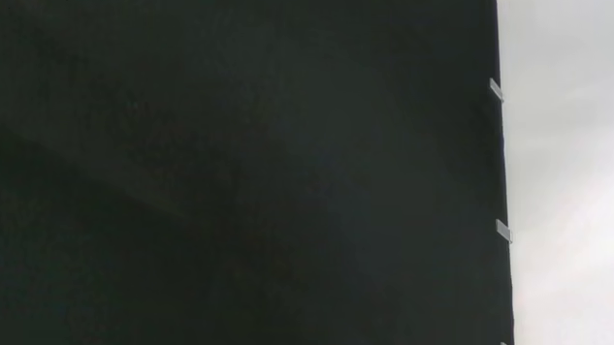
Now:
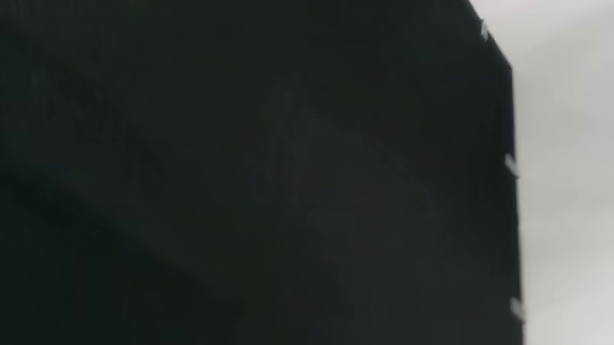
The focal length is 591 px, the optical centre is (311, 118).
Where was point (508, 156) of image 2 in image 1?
[493, 80]
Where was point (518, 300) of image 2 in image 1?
[503, 222]
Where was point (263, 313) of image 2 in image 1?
[246, 252]
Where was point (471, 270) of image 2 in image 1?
[456, 196]
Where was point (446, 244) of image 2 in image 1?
[430, 172]
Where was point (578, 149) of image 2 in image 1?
[562, 70]
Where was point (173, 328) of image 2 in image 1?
[153, 272]
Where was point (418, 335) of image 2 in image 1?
[404, 262]
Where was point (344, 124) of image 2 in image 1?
[322, 57]
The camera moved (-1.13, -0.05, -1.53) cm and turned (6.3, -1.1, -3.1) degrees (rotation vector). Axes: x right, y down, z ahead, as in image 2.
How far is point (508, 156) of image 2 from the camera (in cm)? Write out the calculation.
In image 1: (493, 80)
Lens distortion: small
Without the rotation = (493, 80) rotated by (-6.3, 1.1, 3.1) degrees = (506, 155)
Shift in x = 506 - 508 = -2 px, too small to triangulate
Depth by eye ≈ 99.7 cm
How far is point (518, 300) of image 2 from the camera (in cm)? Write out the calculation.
In image 1: (503, 222)
Lens distortion: small
Without the rotation = (503, 222) rotated by (-6.3, 1.1, 3.1) degrees = (513, 303)
Shift in x = 513 - 518 = -5 px, too small to triangulate
Depth by eye ≈ 84.3 cm
